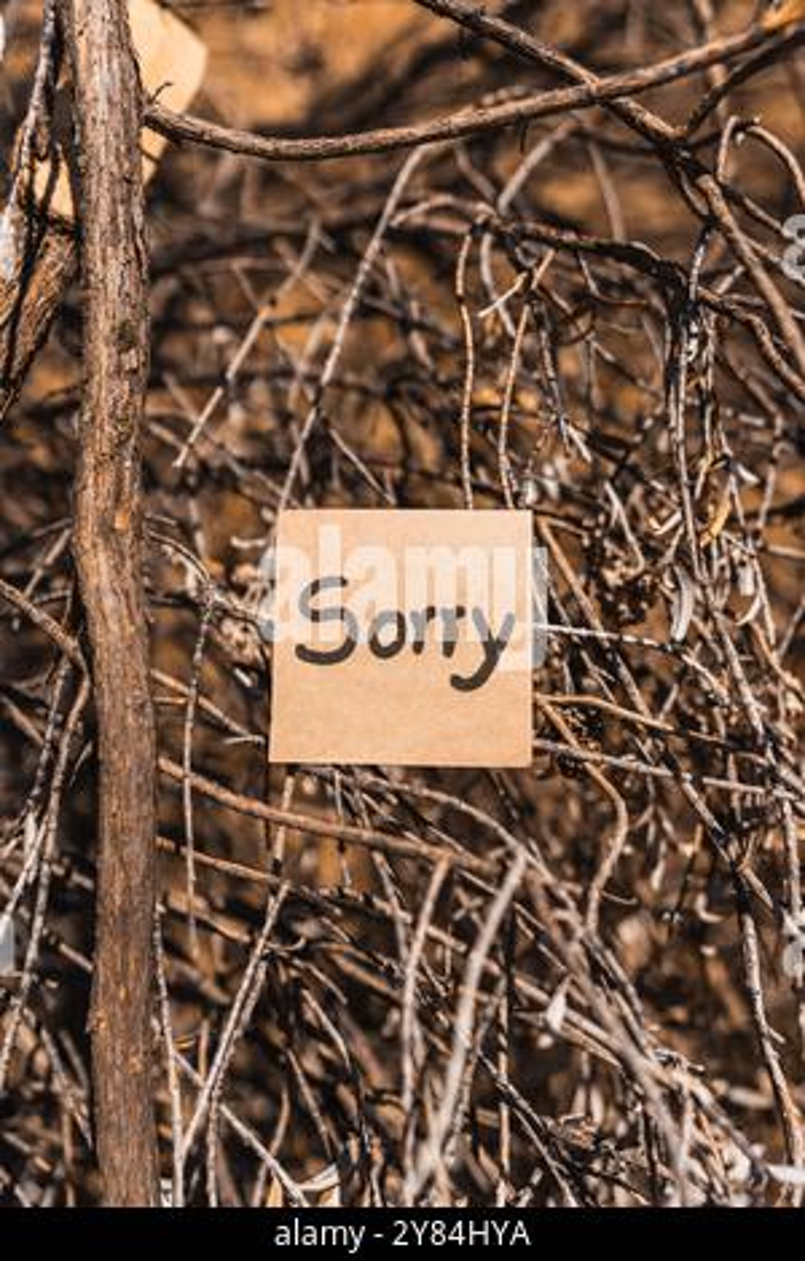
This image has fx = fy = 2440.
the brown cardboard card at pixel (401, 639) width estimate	3.0 inches
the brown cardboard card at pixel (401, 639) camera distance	27.7 inches
